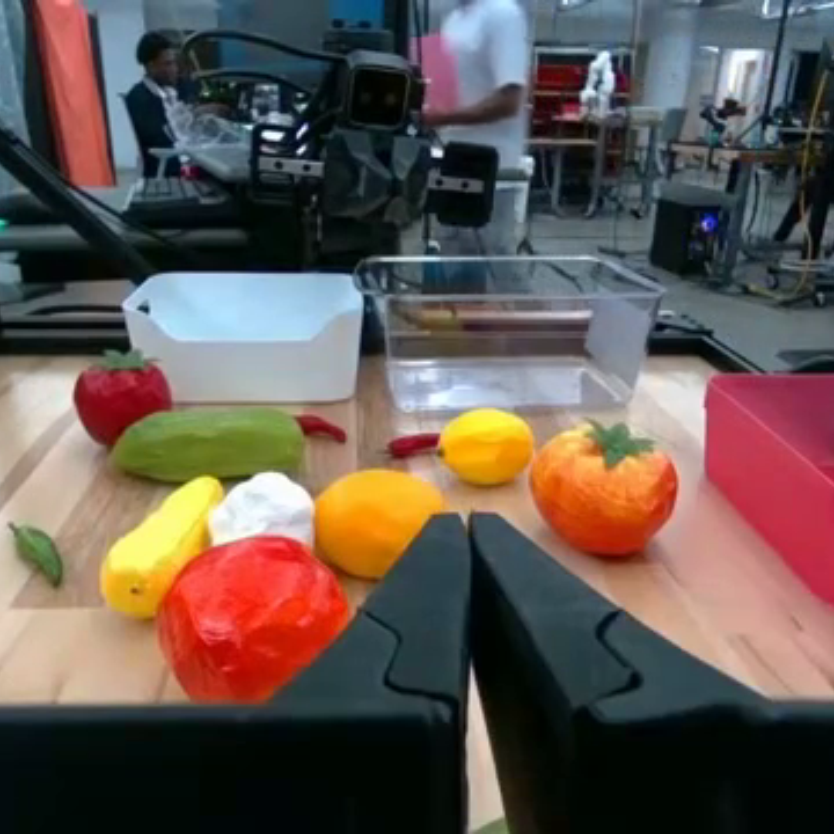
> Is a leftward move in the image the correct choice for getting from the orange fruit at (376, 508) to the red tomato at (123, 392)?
yes
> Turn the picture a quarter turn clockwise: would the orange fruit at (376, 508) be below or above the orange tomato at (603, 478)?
above
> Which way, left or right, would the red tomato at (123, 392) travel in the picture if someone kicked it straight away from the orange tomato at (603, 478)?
left
